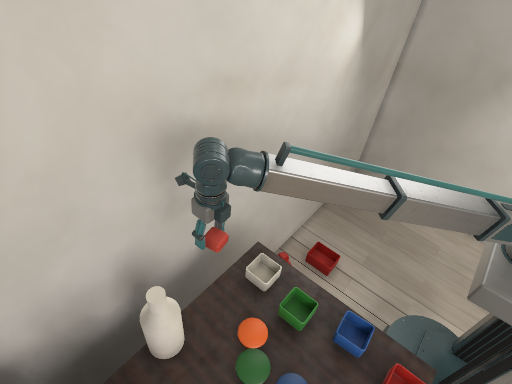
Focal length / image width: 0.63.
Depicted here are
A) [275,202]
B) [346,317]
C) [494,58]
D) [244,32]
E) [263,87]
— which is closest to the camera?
[244,32]

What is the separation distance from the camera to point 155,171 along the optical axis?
0.92 metres

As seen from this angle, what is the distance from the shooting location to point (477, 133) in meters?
2.14

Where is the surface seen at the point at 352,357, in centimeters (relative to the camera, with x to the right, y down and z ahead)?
(27.9, 47.8, 94.7)

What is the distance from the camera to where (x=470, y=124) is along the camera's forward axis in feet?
7.04

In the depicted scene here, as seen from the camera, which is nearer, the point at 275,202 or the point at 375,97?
the point at 275,202

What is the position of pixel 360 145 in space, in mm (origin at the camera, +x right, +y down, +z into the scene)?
(832, -370, 2612)

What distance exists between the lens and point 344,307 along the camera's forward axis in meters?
1.06

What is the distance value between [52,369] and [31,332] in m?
0.23

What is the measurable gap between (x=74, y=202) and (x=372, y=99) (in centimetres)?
201.0

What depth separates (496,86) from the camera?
1956 millimetres

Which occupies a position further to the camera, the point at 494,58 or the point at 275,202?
the point at 494,58

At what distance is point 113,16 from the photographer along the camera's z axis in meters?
0.61

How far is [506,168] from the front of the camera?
213.7 cm

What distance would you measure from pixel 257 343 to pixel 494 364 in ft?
2.85

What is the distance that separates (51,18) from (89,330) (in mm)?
910

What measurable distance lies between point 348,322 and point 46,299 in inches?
33.54

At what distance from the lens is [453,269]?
7.469ft

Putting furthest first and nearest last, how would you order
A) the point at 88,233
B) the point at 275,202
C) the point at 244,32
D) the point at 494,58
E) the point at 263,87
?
the point at 494,58, the point at 275,202, the point at 263,87, the point at 244,32, the point at 88,233

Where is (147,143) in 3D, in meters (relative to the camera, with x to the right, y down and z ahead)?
(-0.278, -0.124, 0.840)

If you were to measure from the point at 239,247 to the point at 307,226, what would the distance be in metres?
0.88

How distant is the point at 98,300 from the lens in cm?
100.7
